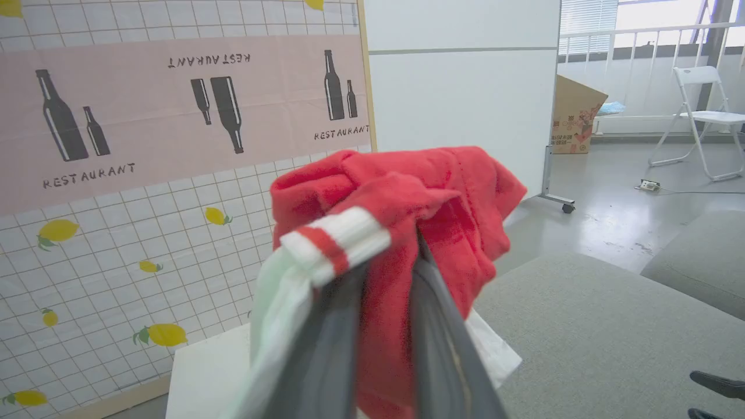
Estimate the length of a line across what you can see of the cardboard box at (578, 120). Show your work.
Real size ≈ 52.5 cm
Edges: (575, 153), (582, 84)
Size in pixels = sqrt((582 - 575)^2 + (153 - 84)^2) = 69 px
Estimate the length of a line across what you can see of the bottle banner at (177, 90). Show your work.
Real size ≈ 30.7 cm
Edges: (173, 40), (185, 176)
Size in pixels = sqrt((185 - 173)^2 + (176 - 40)^2) = 137 px
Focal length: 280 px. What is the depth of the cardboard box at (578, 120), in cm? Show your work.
Distance = focal length * real size / size in pixels = 280 * 52.5 / 69 = 213.0 cm
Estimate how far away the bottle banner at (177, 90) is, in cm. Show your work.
Distance = focal length * real size / size in pixels = 280 * 30.7 / 137 = 62.7 cm
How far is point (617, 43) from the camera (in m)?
2.452
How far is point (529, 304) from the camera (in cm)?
54.5
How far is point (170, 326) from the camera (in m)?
0.784
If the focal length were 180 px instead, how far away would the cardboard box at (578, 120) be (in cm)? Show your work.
Distance = focal length * real size / size in pixels = 180 * 52.5 / 69 = 137.0 cm
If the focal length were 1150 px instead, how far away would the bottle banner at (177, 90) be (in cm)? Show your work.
Distance = focal length * real size / size in pixels = 1150 * 30.7 / 137 = 257.7 cm
